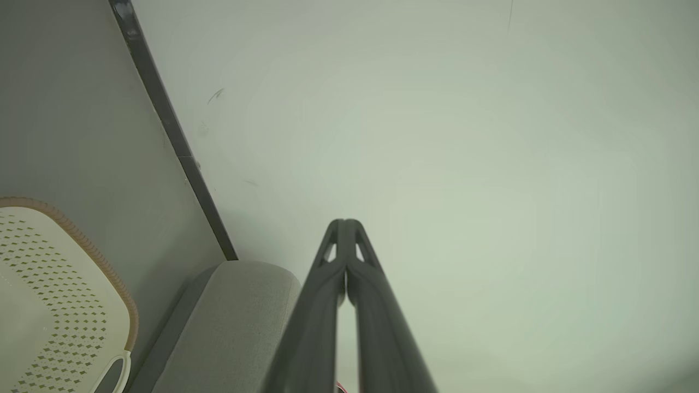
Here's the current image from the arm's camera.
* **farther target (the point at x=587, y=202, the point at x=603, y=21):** point at x=587, y=202
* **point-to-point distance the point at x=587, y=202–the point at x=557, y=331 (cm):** 44.0
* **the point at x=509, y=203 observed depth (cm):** 49.2
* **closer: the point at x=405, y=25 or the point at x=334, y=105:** point at x=405, y=25
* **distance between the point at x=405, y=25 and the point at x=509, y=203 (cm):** 35.6
